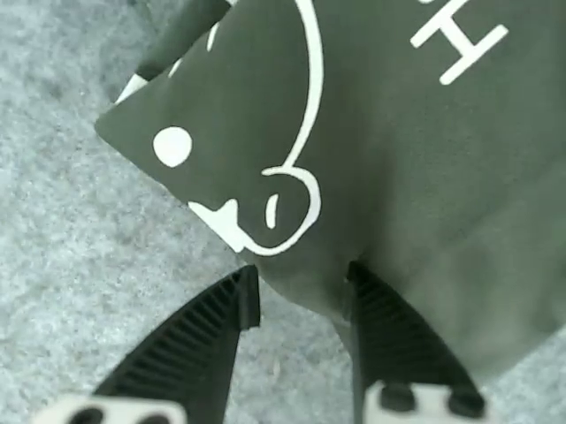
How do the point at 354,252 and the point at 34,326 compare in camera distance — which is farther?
the point at 34,326

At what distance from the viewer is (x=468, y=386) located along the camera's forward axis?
7.8cm

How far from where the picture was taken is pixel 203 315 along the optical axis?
4.15 inches

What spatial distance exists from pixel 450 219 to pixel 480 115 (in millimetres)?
32

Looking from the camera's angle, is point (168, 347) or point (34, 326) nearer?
point (168, 347)

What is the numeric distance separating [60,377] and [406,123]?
0.573 feet

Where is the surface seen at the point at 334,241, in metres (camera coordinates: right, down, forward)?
(0.018, 0.010, 0.133)

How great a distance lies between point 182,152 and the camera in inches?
4.96

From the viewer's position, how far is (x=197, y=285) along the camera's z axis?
0.16 m

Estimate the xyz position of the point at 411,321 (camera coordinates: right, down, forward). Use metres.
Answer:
(0.032, 0.027, 0.099)

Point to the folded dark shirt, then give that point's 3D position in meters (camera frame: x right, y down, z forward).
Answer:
(398, 159), at (0.035, -0.016, 0.119)

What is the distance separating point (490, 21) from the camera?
103 millimetres

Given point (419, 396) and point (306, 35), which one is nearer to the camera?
point (419, 396)

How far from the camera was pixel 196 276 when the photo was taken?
15.6 cm

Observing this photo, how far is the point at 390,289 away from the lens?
113 mm

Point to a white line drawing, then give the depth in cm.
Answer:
(271, 208), 13.1 cm

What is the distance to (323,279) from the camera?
0.455 ft

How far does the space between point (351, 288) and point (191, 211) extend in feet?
0.21
